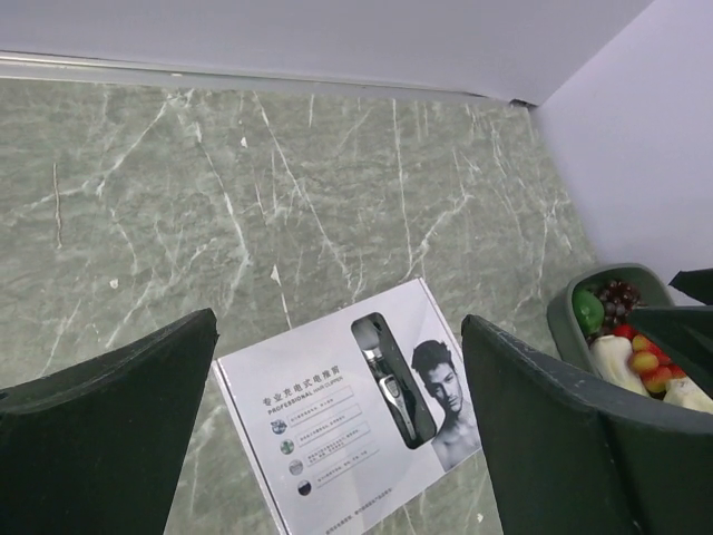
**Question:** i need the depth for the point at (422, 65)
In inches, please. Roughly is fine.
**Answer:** 28 in

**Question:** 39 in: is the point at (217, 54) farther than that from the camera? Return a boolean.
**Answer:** false

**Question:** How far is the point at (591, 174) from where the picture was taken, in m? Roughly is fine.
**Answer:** 0.83 m

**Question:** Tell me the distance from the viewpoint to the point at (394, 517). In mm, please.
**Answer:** 486 mm

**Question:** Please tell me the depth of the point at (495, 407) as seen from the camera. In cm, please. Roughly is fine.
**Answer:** 11 cm

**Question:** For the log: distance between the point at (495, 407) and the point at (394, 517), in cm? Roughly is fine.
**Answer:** 44 cm

